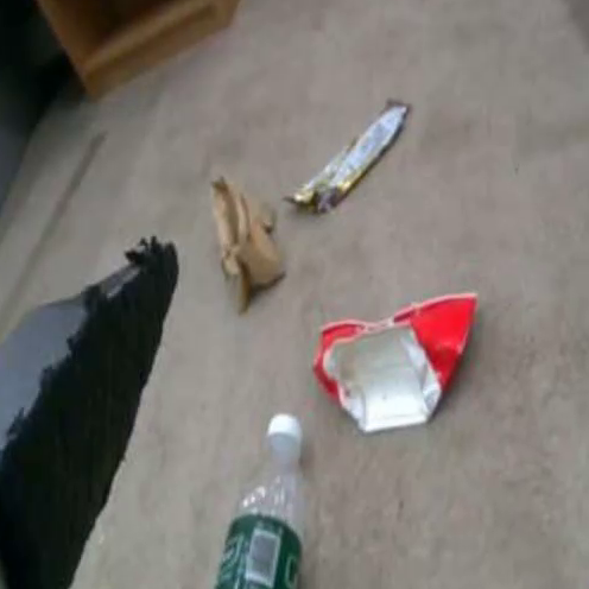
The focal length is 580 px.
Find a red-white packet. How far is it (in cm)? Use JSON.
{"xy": [396, 366], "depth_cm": 50.9}
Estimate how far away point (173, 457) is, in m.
0.609
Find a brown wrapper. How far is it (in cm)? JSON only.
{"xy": [246, 233], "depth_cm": 73.8}
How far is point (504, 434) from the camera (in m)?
0.475
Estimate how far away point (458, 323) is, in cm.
52.4
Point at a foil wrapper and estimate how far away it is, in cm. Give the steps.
Pixel: (353, 158)
Edges: (304, 209), (409, 112)
Size in the image = √((409 - 304)² + (209 - 112)²) = 143 px
Actual size ≈ 18.4 cm
Depth = focal length · actual size / size in the image = 580 · 18.4 / 143 = 74.6 cm
